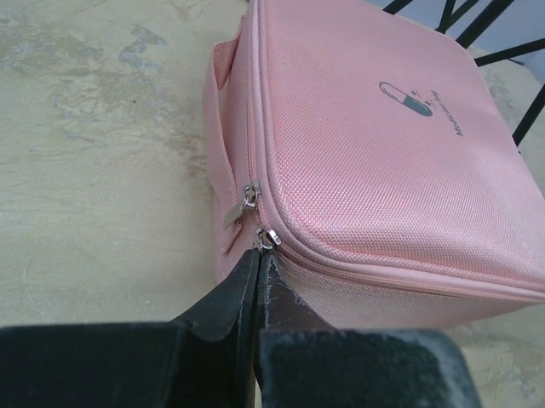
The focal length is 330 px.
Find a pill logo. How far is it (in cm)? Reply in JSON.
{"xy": [396, 93], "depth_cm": 21.7}
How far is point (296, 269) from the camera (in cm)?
14.2
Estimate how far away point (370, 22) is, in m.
0.259
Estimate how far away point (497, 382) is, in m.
0.257
